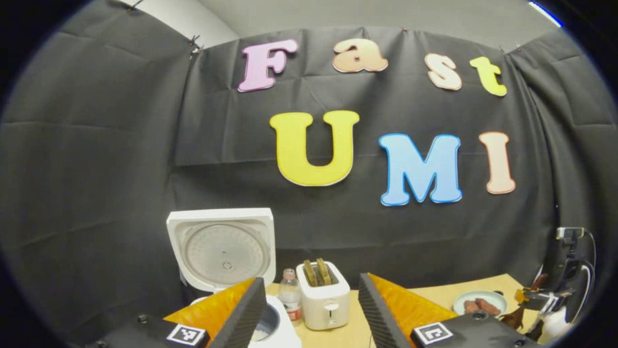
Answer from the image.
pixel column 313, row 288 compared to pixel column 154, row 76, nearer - Pixel column 313, row 288
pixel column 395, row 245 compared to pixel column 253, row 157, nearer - Pixel column 395, row 245
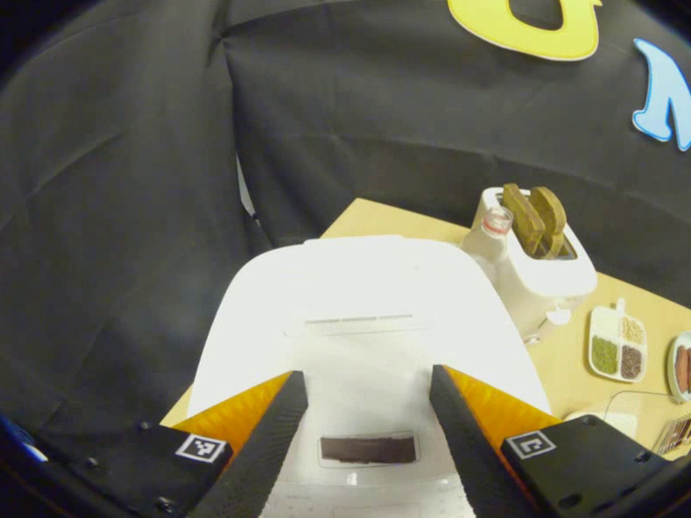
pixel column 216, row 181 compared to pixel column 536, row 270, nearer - Pixel column 536, row 270
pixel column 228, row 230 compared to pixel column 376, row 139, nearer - Pixel column 376, row 139
